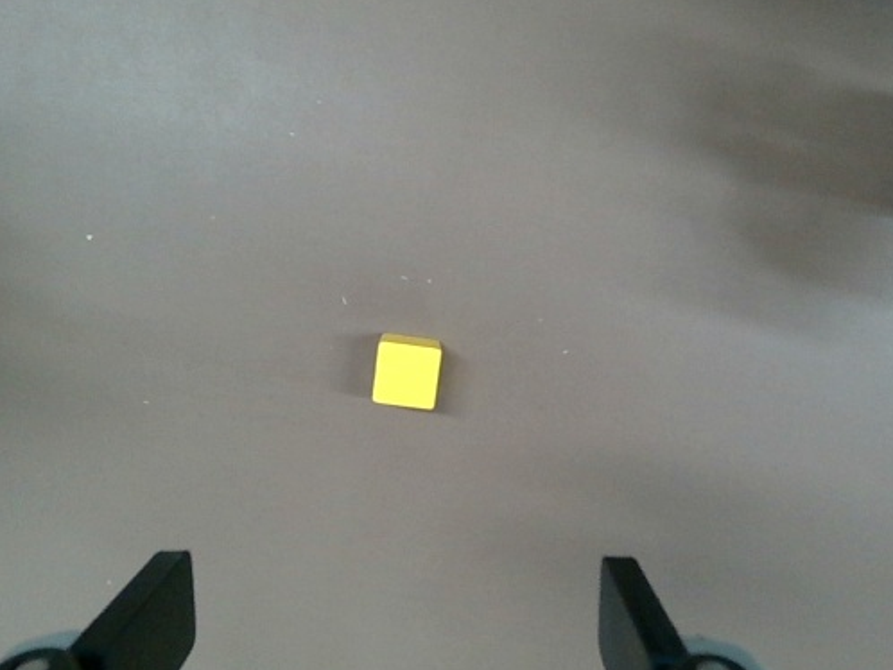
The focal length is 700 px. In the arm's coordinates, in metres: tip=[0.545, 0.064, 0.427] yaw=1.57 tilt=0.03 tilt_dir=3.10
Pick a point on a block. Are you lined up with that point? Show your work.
Block: pixel (406, 377)
Spot straight below the gripper: (430, 353)
Offset right in the picture: about -0.020 m
Offset up in the picture: about -0.019 m
Picture right, in the arm's axes = (cos(yaw), sin(yaw)) = (cos(1.57), sin(1.57)) = (0.001, 1.000)
Picture up, in the arm's axes = (-sin(yaw), cos(yaw)) = (-1.000, 0.001)
Move = offset right * picture right + offset up * picture up = -0.020 * (0.001, 1.000) + (-0.019) * (-1.000, 0.001) = (0.019, -0.020) m
Goal = tip + move = (0.545, 0.064) + (0.019, -0.020) = (0.564, 0.044) m
Length of the move = sqrt(0.019^2 + (-0.020)^2) = 0.028 m
Lined up (within 0.02 m)? 0.028 >= 0.02, so no
